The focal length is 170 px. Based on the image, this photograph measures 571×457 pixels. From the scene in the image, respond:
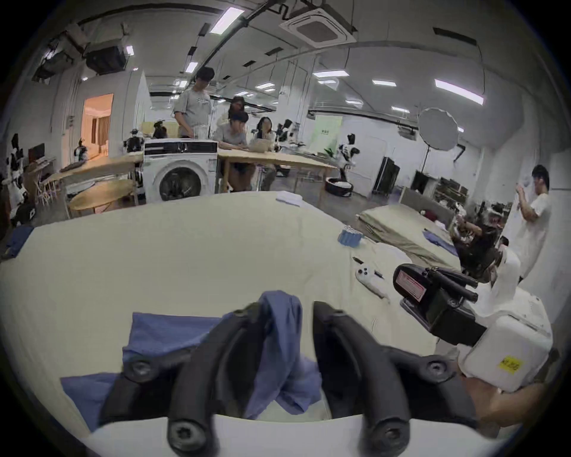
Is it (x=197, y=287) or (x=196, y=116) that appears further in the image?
(x=196, y=116)

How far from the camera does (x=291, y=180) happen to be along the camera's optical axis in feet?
14.122

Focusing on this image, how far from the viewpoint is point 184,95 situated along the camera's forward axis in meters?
1.168

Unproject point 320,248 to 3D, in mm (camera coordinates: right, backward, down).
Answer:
(129, -625, 72)

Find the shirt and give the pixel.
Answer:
(172, 331)

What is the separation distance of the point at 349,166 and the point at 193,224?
395.4cm

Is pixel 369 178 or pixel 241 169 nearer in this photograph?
pixel 241 169

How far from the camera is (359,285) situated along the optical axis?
1.572ft

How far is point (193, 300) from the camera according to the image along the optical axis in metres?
0.319

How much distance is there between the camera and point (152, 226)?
0.508 m

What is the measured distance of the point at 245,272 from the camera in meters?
0.436

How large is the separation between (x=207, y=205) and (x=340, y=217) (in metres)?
2.335

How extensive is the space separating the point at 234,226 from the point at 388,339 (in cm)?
62.5

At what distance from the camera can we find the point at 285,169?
14.013 ft

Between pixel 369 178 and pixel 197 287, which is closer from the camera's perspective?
pixel 197 287

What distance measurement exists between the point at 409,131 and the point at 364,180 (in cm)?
474.0

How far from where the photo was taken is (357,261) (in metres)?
0.593

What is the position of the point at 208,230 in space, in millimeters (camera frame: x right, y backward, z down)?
(-280, -575, 4)
